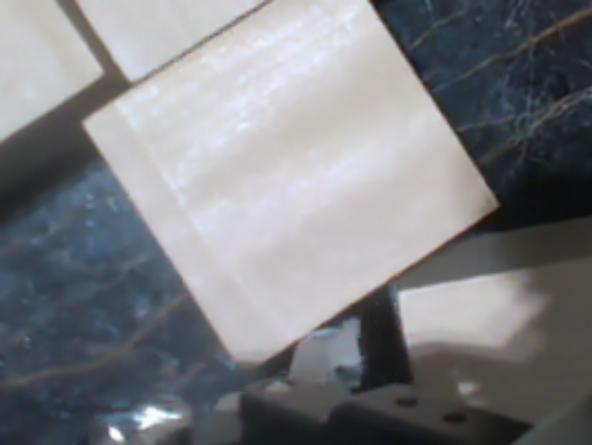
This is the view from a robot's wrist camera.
**would the block at (288, 161) be more than 0.04 meters across**
yep

